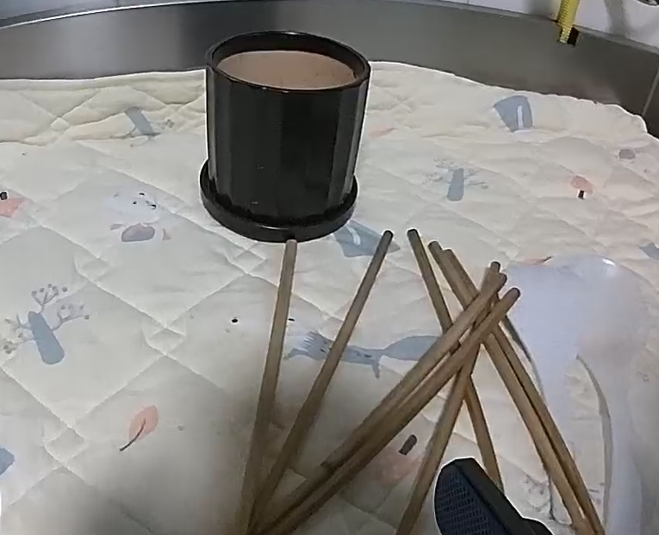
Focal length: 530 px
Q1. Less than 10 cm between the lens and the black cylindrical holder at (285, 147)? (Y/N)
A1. N

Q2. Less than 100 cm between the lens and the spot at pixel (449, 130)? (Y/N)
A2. Y

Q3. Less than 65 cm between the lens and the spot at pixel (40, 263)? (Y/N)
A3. Y

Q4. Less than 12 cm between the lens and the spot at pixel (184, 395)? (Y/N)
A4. N

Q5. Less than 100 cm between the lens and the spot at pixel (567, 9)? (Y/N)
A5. Y

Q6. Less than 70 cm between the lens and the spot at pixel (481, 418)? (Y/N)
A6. Y

